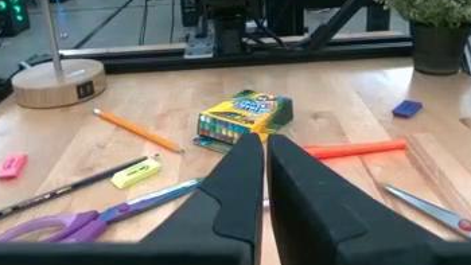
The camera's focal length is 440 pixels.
- If this photo were cropped to just its right half, would most of the purple scissors located at (82, 225) survive the crop?
= no
- To stack the yellow eraser located at (139, 171) on top of the pink eraser located at (14, 163), which way across the picture must the yellow eraser located at (139, 171) be moved, left or right?
= left
- A crop window starts centred on the image; to bring it closer to the yellow eraser located at (139, 171), should it slide left or right?
= left
- Compared with the purple scissors located at (82, 225), does the pink eraser located at (14, 163) have more room between it and the photo's bottom edge?
= yes
- If I slice the image with a vertical cut through the gripper, which piece, left or right, would not contain the pink eraser located at (14, 163)?
= right
